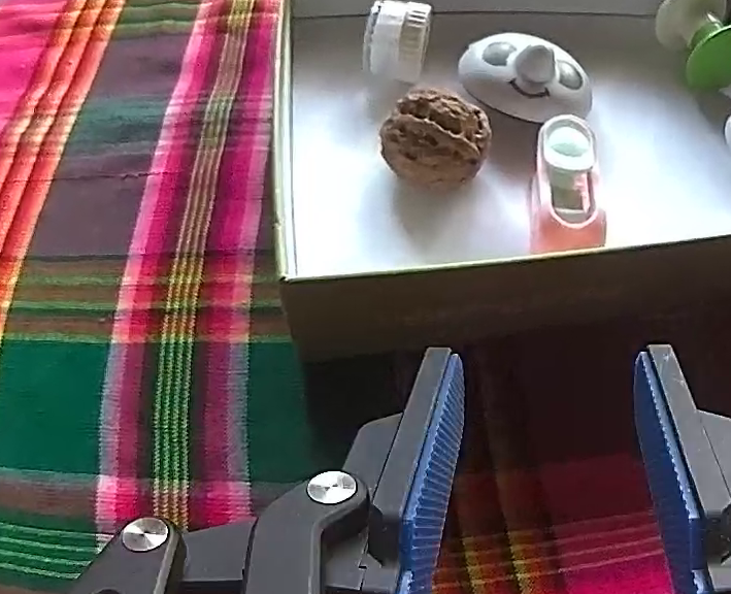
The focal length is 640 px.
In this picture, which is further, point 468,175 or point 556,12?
point 556,12

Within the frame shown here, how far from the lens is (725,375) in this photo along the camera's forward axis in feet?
0.49

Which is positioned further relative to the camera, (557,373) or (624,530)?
(557,373)

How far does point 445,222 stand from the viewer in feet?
0.58

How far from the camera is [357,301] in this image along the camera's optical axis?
0.436ft

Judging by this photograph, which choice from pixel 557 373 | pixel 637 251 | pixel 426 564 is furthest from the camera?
pixel 557 373

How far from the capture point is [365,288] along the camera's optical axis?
0.13m

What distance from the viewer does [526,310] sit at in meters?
0.15

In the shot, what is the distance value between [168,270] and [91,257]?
0.086 feet

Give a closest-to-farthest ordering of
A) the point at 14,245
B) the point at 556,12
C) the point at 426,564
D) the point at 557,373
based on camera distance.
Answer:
1. the point at 426,564
2. the point at 557,373
3. the point at 14,245
4. the point at 556,12

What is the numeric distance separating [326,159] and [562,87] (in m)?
0.08

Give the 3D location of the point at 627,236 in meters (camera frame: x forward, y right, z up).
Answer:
(0.173, 0.076, 0.017)

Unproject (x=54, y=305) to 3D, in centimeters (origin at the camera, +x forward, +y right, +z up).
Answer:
(16.6, -9.0, -0.5)

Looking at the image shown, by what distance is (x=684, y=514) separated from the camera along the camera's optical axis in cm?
7.2

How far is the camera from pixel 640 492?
136 mm

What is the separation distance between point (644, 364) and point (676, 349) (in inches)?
2.44

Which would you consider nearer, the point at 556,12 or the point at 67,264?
the point at 67,264

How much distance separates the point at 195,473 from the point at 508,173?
123 mm

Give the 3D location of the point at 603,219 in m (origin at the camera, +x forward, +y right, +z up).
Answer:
(0.149, 0.059, 0.019)

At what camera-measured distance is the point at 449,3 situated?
22.8 cm

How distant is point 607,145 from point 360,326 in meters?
0.11

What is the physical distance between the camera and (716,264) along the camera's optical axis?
141mm

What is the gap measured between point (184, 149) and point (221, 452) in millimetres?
98
